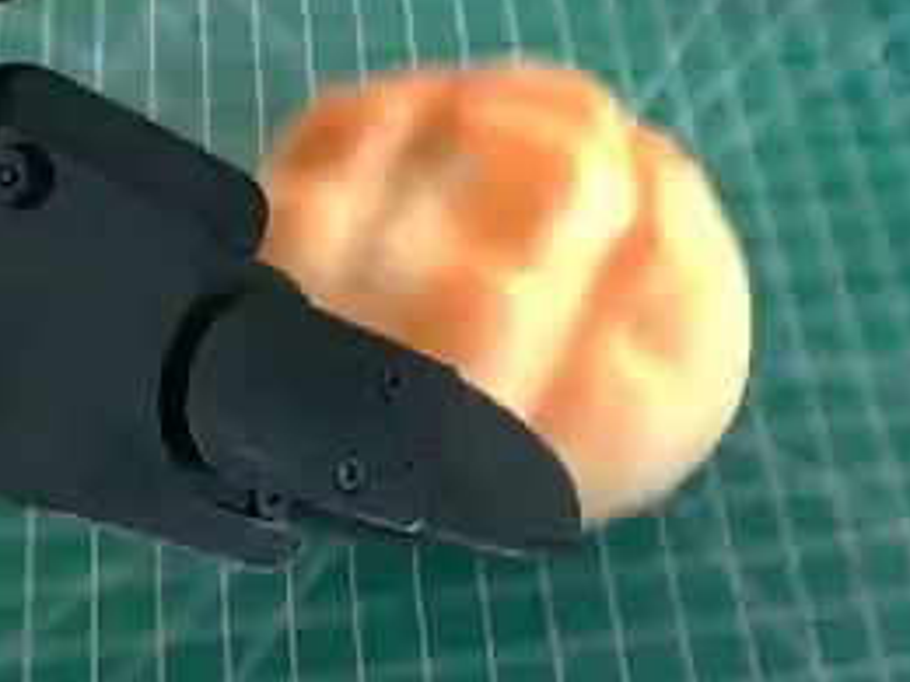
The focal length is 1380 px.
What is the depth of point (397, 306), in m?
0.176
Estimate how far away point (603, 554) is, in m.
0.211
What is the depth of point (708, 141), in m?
0.252
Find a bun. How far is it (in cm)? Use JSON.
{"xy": [519, 271], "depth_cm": 17.7}
